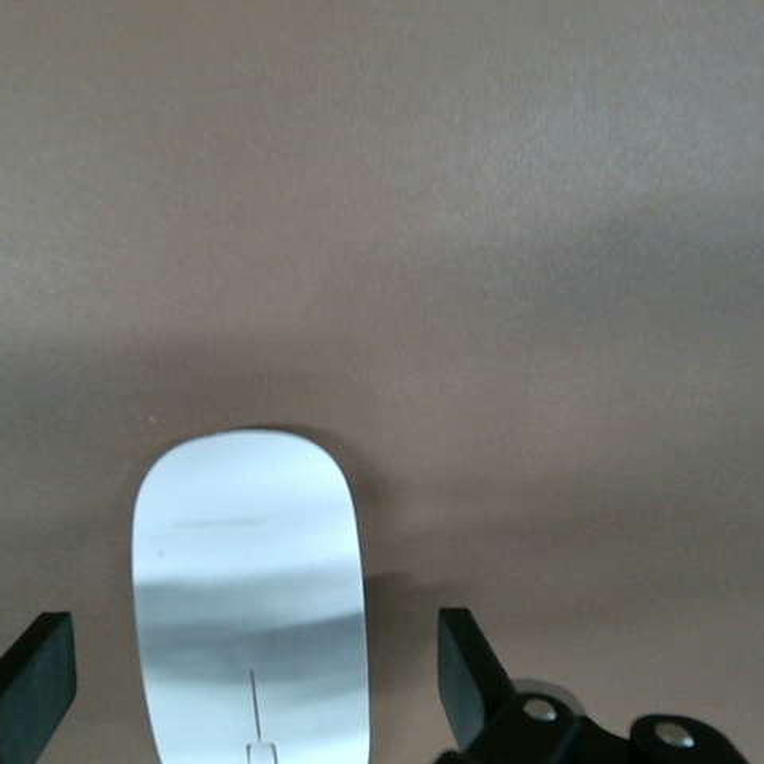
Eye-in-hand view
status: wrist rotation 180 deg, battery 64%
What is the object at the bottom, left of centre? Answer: A white computer mouse.
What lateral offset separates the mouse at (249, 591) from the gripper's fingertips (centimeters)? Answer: Centering the tool tip on the mouse at (249, 591) calls for a sideways translation of 0.2 centimeters left.
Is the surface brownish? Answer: Yes, it is.
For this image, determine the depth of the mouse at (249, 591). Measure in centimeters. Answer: Along the camera's viewing axis, the mouse at (249, 591) is 16.0 centimeters out.
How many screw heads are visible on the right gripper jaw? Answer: There are two screw heads visible.
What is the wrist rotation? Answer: 180 degrees.
